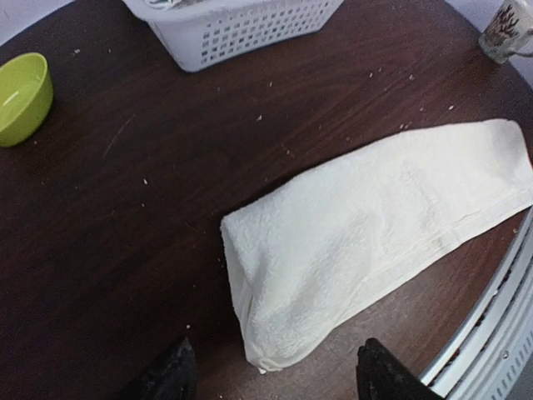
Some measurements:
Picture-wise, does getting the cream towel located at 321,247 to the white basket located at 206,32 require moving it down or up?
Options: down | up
up
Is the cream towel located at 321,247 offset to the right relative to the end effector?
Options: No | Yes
Yes
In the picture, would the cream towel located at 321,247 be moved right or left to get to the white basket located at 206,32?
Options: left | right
left
